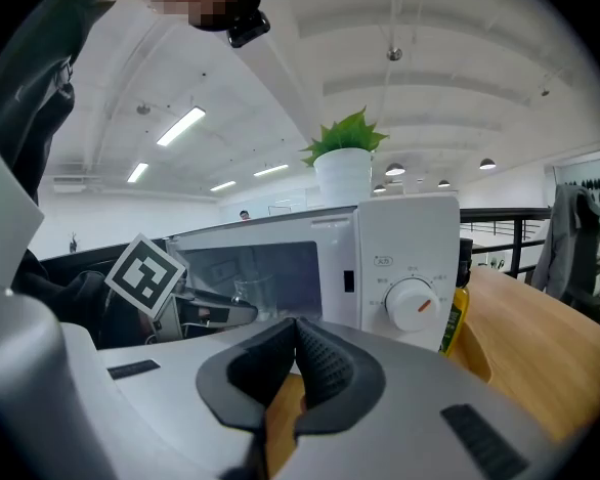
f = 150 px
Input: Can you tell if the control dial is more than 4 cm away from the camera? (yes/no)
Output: Yes.
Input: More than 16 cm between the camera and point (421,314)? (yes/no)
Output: No.
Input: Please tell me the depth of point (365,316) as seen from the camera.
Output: 12.1 cm.
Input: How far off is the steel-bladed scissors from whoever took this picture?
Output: Steel-bladed scissors not found.
